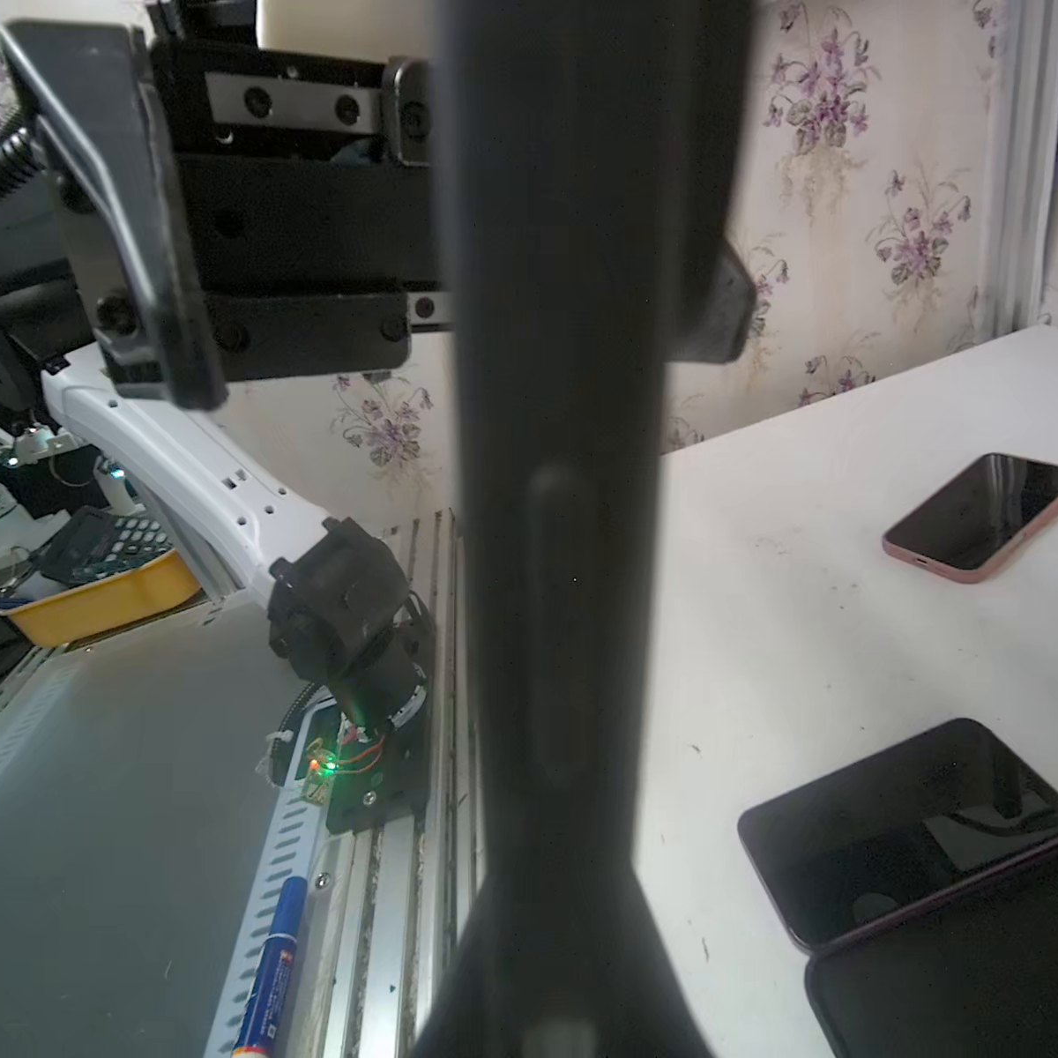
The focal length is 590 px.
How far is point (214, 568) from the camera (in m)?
0.72
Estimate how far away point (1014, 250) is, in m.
0.68
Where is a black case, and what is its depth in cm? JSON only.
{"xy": [1008, 975], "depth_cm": 24.4}
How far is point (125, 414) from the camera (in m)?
0.40
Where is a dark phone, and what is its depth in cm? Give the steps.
Location: (860, 846)
Edge pixels: (767, 890), (1034, 772)
Apparent size = sqrt((1034 - 767)**2 + (890 - 772)**2) = 292 px
Real size ~ 14.8 cm
Depth = focal length * real size / apparent size = 590 * 14.8 / 292 = 29.9 cm
